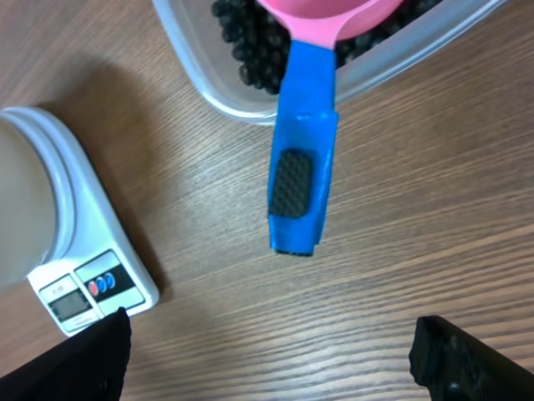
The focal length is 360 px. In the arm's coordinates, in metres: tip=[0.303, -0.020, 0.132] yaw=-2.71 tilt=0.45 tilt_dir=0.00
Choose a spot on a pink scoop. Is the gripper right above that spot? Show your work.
Pink scoop: pixel (320, 21)
Spot straight below the gripper: (372, 204)
Gap right in the image ≈ -0.012 m
Gap up in the image ≈ 0.089 m
Image right, in the arm's axes = (cos(yaw), sin(yaw)) = (cos(-2.71), sin(-2.71)) = (-0.908, -0.418)
Image up, in the arm's axes = (-sin(yaw), cos(yaw)) = (0.418, -0.908)
Move = gap right * image right + gap up * image up = -0.012 * (-0.908, -0.418) + 0.089 * (0.418, -0.908) = (0.048, -0.076) m
Target = tip + move = (0.303, -0.020) + (0.048, -0.076) = (0.351, -0.096) m
Distance to move = sqrt(0.048^2 + (-0.076)^2) = 0.090 m
Lined up (within 0.02 m)? 0.090 >= 0.02, so no
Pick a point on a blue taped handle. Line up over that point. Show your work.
Blue taped handle: pixel (308, 118)
Spot straight below the gripper: (372, 204)
Gap right in the image ≈ -0.013 m
Gap up in the image ≈ 0.053 m
Image right, in the arm's axes = (cos(yaw), sin(yaw)) = (cos(-2.71), sin(-2.71)) = (-0.908, -0.418)
Image up, in the arm's axes = (-sin(yaw), cos(yaw)) = (0.418, -0.908)
Move = gap right * image right + gap up * image up = -0.013 * (-0.908, -0.418) + 0.053 * (0.418, -0.908) = (0.034, -0.043) m
Target = tip + move = (0.303, -0.020) + (0.034, -0.043) = (0.337, -0.063) m
Distance to move = sqrt(0.034^2 + (-0.043)^2) = 0.055 m
Lined up before the move (within 0.02 m)? 0.055 >= 0.02, so no
